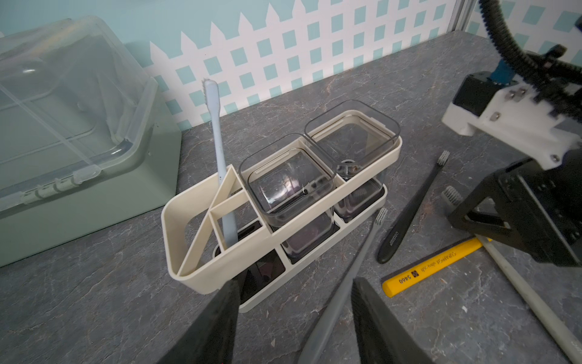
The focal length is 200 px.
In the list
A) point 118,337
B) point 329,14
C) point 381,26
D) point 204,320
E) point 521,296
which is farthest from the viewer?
point 381,26

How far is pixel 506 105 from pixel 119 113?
1.333 feet

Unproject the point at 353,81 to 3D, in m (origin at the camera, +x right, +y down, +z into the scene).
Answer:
(0.140, -0.208, 0.476)

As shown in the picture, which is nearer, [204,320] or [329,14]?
[204,320]

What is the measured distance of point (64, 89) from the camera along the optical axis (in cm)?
19.9

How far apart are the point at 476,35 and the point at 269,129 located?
2.033 ft

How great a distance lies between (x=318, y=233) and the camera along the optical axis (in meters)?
0.232

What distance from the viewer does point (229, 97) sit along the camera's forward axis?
1.620ft

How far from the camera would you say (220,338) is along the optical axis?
76 mm

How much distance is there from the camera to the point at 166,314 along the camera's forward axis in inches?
9.14

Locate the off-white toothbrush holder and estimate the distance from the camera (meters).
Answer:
(283, 234), 0.165 meters

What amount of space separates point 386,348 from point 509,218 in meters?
0.183

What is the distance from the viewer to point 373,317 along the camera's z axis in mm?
71

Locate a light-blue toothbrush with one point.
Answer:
(217, 141)

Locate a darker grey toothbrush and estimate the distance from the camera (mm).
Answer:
(333, 311), 206 mm

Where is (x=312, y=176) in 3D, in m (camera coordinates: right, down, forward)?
(0.018, 0.000, 0.196)

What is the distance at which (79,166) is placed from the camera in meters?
0.232

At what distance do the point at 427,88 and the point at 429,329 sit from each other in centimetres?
40.1

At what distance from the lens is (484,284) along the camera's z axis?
20.1 cm

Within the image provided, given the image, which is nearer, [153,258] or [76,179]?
[76,179]
